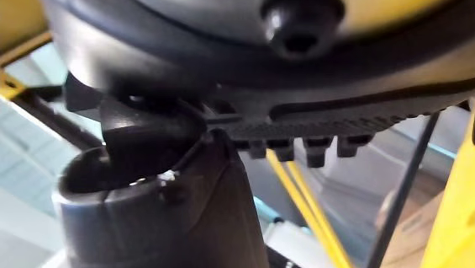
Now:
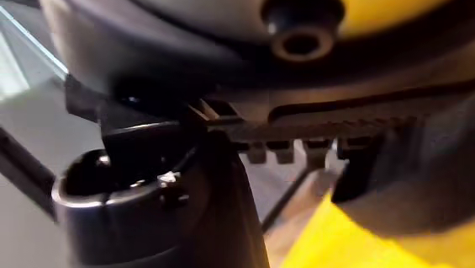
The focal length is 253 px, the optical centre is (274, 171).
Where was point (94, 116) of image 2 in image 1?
on the gripper
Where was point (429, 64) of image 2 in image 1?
on the gripper
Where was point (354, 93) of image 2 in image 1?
on the gripper
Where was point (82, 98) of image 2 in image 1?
on the gripper
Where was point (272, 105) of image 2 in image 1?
on the gripper
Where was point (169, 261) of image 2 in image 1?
on the gripper
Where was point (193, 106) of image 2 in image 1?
on the gripper
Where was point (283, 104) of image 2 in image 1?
on the gripper
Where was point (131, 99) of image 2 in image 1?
on the gripper
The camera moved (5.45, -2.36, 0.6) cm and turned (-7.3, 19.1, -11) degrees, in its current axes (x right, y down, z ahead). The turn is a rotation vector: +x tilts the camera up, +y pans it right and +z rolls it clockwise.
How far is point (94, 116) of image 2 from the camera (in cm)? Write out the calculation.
Same point in image 1: it moves with the camera, so can't triangulate
Estimated depth ~ 6.7 cm
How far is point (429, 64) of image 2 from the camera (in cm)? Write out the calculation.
Same point in image 1: it moves with the camera, so can't triangulate
Estimated depth ~ 5.5 cm
